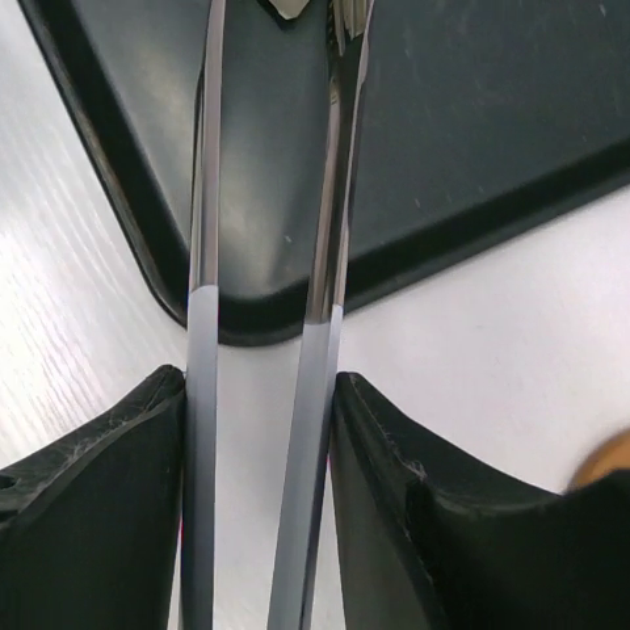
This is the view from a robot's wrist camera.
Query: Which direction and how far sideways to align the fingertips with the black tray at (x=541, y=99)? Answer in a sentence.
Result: Lining my fingers up with the black tray at (x=541, y=99) takes a sideways move of 10.9 centimeters right.
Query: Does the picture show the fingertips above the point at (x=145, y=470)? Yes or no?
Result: Yes.
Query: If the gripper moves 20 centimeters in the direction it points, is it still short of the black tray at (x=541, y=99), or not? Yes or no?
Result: No
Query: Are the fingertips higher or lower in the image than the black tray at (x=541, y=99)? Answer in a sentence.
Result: In the image, the fingertips appear lower than the black tray at (x=541, y=99).
